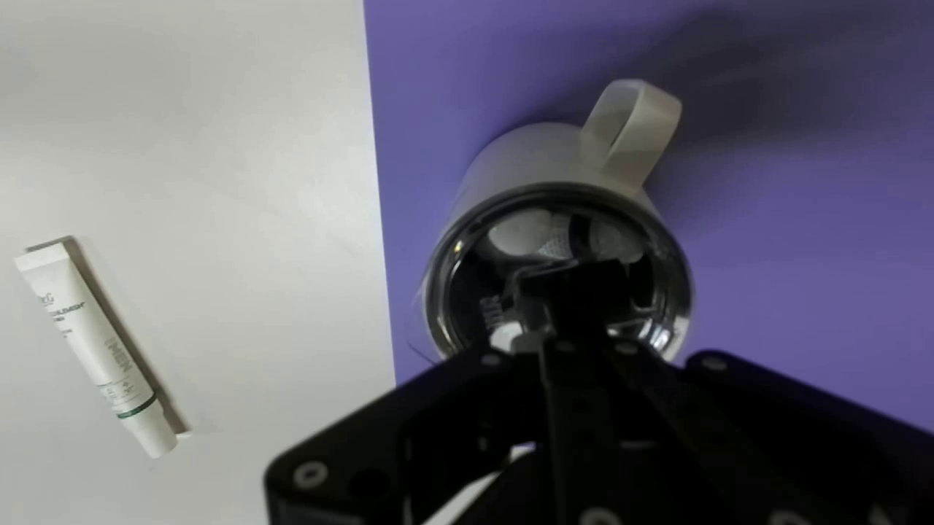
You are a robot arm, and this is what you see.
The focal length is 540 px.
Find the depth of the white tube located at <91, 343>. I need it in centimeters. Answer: It's roughly 30.6 cm from the lens.
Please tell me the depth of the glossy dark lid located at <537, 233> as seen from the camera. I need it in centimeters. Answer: Estimated at 17.1 cm.
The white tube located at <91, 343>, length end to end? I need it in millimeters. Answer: 140 mm or so.
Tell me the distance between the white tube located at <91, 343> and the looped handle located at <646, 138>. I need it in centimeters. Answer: approx 31.6 cm
